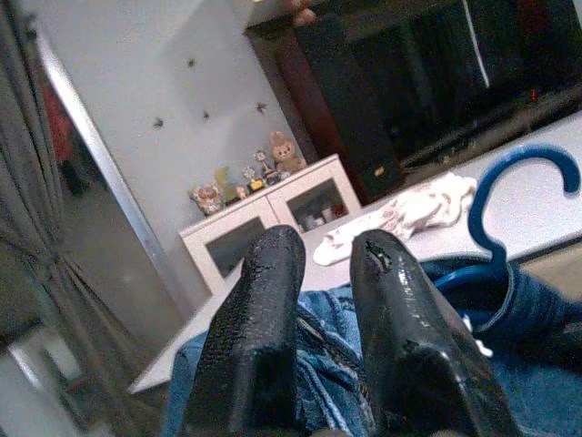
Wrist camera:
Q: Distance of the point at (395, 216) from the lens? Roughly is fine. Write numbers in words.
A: thirty-one inches
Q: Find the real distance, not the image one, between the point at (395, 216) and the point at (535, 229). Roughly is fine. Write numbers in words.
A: twelve inches
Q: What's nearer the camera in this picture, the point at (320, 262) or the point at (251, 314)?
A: the point at (251, 314)
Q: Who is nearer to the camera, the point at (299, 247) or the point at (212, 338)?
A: the point at (212, 338)
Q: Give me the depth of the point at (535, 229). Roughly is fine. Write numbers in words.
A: twenty inches
